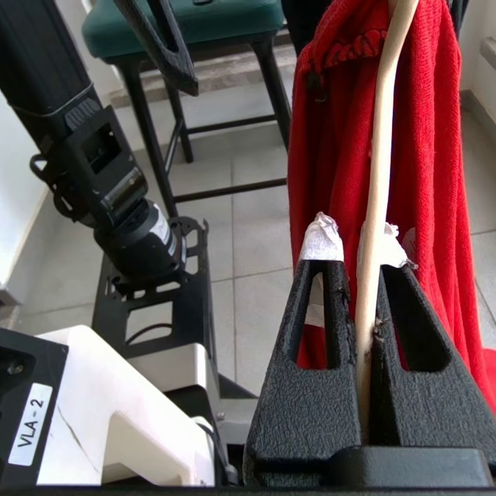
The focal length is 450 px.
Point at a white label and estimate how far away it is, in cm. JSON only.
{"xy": [29, 431], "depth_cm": 21.5}
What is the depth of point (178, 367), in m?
0.491
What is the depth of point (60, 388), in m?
0.239
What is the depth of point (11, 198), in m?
1.304
